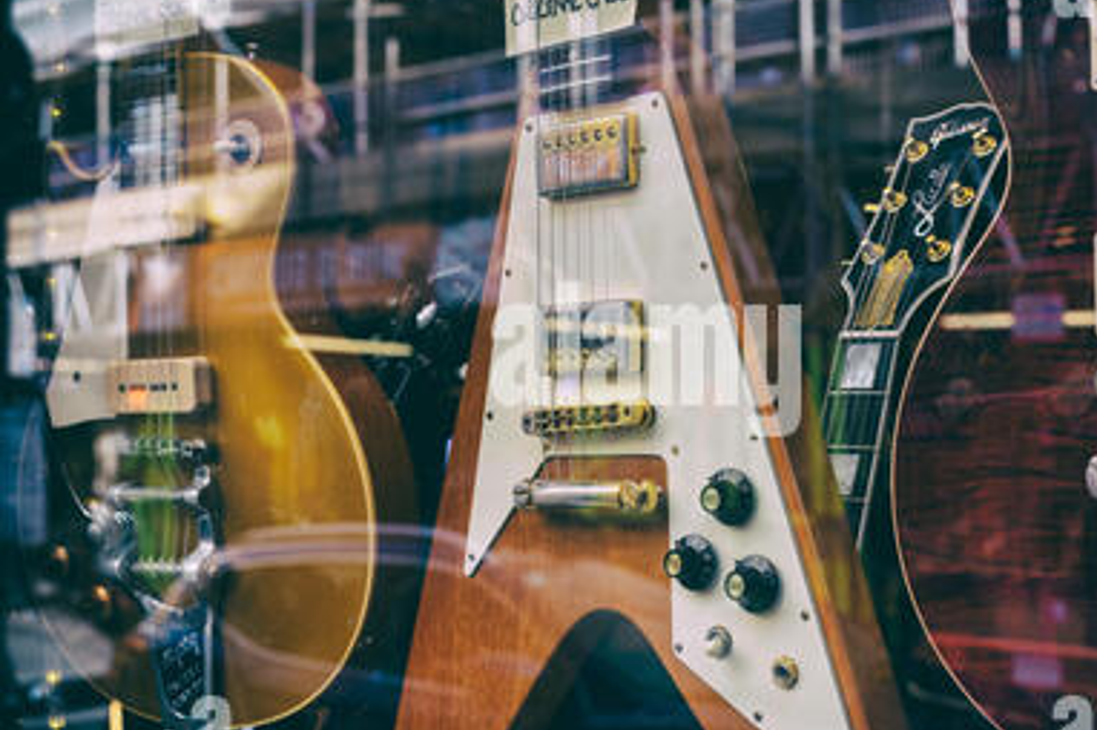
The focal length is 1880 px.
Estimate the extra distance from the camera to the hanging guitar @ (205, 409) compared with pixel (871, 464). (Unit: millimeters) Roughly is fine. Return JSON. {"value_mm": 224}
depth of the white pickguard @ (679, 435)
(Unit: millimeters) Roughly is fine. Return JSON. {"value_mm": 1136}
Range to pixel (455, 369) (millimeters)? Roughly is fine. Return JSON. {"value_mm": 1273}
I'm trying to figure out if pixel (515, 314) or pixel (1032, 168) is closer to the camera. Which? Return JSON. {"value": "pixel (1032, 168)"}
